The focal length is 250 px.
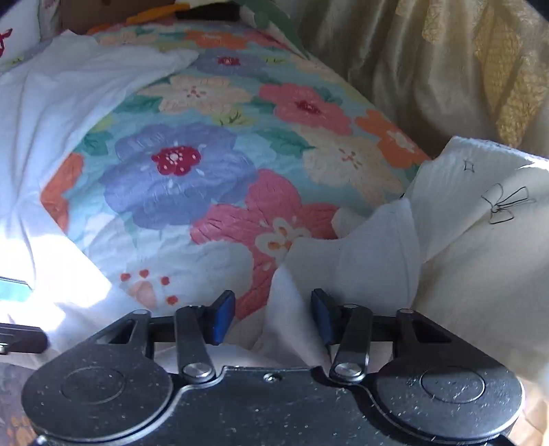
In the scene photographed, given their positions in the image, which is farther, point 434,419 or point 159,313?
point 159,313

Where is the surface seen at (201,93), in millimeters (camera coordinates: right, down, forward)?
(-105, -217, 330)

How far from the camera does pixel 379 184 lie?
0.998 feet

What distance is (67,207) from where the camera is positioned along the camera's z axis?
17.4 cm

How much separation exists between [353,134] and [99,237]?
14.46 inches

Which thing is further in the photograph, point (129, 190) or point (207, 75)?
point (207, 75)

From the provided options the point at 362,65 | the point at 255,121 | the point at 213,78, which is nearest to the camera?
the point at 255,121

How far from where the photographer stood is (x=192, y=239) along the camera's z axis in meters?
0.192

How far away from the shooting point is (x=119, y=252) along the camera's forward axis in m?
0.168

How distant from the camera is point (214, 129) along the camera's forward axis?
0.917ft

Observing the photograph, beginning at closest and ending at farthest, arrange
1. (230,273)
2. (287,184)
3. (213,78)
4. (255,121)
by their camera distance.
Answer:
(230,273), (287,184), (255,121), (213,78)

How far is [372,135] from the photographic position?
383 mm

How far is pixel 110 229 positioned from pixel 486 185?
0.264 m

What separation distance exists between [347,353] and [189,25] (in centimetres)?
82.9

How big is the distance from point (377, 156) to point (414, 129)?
0.297 metres

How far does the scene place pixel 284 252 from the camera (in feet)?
0.682

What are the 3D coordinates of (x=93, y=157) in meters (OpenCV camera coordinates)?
(-0.189, -0.086, 0.214)

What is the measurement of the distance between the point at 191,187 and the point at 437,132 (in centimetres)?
53.8

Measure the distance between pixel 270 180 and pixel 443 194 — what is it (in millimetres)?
170

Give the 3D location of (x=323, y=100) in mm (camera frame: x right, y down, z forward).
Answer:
(96, -259, 421)

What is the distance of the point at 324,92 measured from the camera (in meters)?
0.440

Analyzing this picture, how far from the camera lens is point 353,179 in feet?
0.958

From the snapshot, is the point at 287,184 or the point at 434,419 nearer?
the point at 434,419
